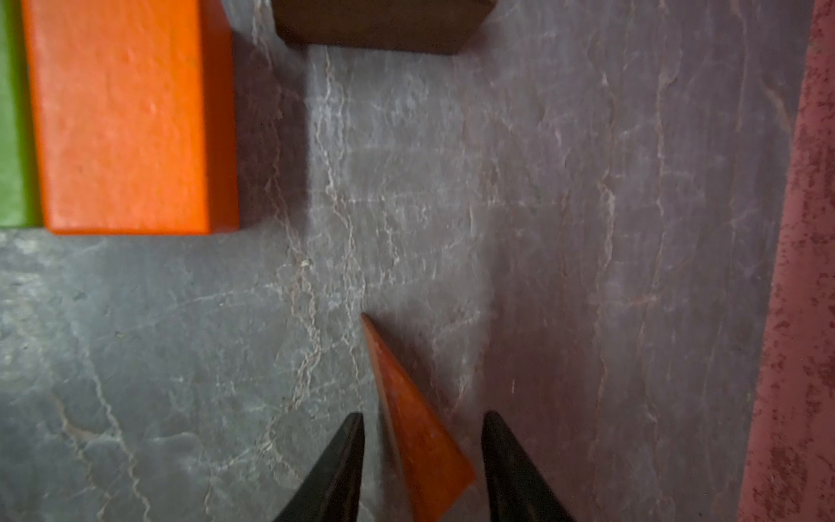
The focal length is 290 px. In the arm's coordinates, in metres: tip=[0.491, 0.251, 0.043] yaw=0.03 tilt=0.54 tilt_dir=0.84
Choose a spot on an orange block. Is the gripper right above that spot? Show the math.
Orange block: pixel (131, 64)
Going straight down, the gripper lands at: (390, 384)
Offset right in the picture ≈ -0.066 m
Offset up in the picture ≈ 0.090 m
Picture right, in the arm's axes = (cos(yaw), sin(yaw)) = (cos(0.03), sin(0.03)) = (1.000, 0.030)
Picture up, in the arm's axes = (-sin(yaw), cos(yaw)) = (-0.030, 1.000)
Move = offset right × picture right + offset up × picture up = -0.066 × (1.000, 0.030) + 0.090 × (-0.030, 1.000) = (-0.069, 0.088) m
Target = tip + move = (0.491, 0.251) + (-0.069, 0.088) = (0.422, 0.339) m
Distance to move = √((-0.069)² + 0.088²) = 0.112 m
Lined up (within 0.02 m)? 0.112 ≥ 0.02, so no
